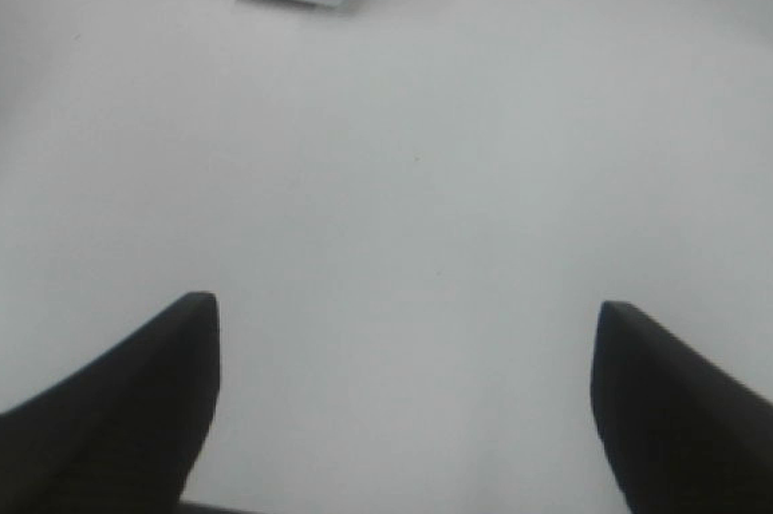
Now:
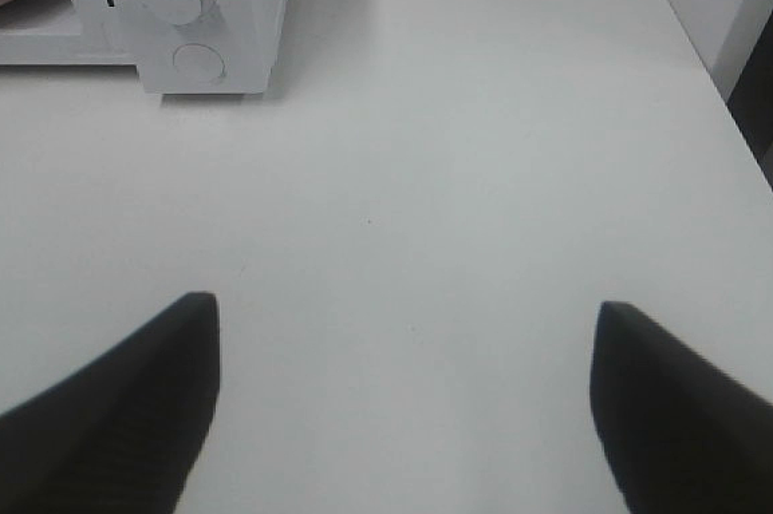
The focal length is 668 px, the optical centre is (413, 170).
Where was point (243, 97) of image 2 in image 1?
[316, 6]
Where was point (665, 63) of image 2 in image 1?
[750, 41]
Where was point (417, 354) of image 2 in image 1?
[443, 297]
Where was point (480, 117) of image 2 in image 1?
[547, 68]
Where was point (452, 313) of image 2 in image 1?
[482, 265]
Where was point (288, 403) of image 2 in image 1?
[321, 319]
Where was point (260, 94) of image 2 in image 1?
[333, 7]
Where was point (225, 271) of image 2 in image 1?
[279, 182]
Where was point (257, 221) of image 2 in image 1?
[315, 138]
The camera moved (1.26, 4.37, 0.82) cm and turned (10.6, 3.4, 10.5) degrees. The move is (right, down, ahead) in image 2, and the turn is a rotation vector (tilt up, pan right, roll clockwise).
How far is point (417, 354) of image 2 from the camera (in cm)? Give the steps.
Match in image 1: (443, 297)
Lens distortion: small
Corrected for the turn = (443, 297) rotated by (-10.6, -3.4, -10.5) degrees = (440, 426)
Shift in y = 426 - 354 = 72 px
Pixels from centre = 426 - 170 = 256 px
Depth = (focal length · move down - pixels from centre · move ahead) / shift = (668 · 4.37 - 256 · 0.82) / 72 = (2919.16 - 209.92) / 72 = 2709.24 / 72 = 37.6 cm
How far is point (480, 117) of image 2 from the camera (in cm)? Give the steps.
Match in image 1: (547, 68)
Lens distortion: small
Corrected for the turn = (547, 68) rotated by (-10.6, -3.4, -10.5) degrees = (496, 174)
Shift in y = 174 - 117 = 57 px
Pixels from centre = 174 - 170 = 4 px
Depth = (focal length · move down - pixels from centre · move ahead) / shift = (668 · 4.37 - 4 · 0.82) / 57 = (2919.16 - 3.28) / 57 = 2915.88 / 57 = 51.2 cm
